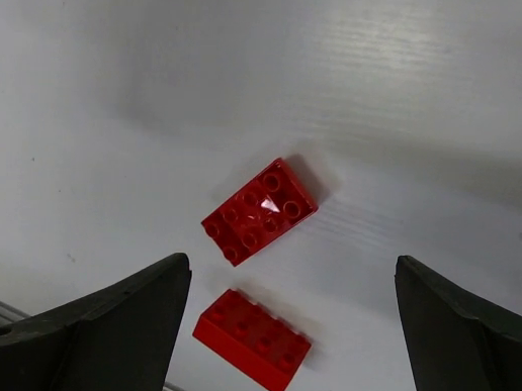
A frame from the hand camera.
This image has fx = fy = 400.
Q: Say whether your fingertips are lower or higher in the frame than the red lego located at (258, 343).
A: The fingertips are higher in the frame.
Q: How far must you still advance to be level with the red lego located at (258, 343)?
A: Something like 6 millimeters.
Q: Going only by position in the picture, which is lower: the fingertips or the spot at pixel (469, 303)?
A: In the picture, the spot at pixel (469, 303) appears lower than the fingertips.
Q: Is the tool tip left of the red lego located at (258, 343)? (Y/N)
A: N
